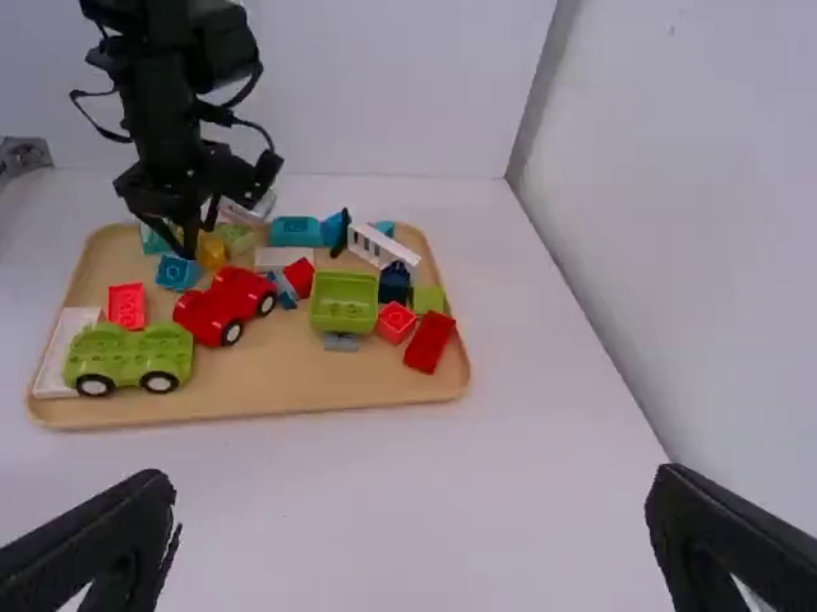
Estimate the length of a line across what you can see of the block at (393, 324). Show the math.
Physical span ≈ 3.8 cm
Edge pixels: (384, 339), (404, 308)
Span in the image = sqrt((404 - 384)^2 + (339 - 308)^2) = 37 px
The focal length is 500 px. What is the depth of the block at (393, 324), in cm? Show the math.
Depth = focal length * physical span / span in the image = 500 * 3.8 / 37 = 51.4 cm
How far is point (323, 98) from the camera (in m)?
0.649
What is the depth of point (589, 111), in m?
0.614
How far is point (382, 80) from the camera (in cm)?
64.6
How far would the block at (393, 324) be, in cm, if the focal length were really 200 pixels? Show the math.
Depth = focal length * physical span / span in the image = 200 * 3.8 / 37 = 20.5 cm
